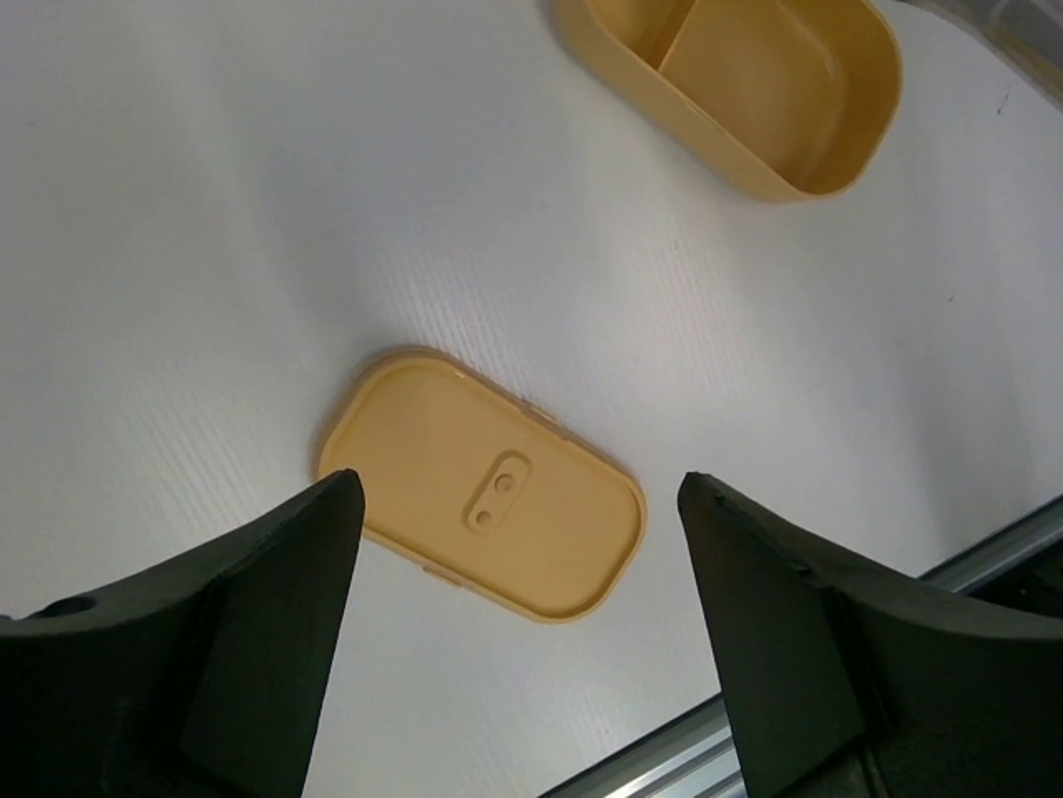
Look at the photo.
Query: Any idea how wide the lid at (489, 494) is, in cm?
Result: Around 9.9 cm
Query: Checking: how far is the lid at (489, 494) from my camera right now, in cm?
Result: Around 34.1 cm
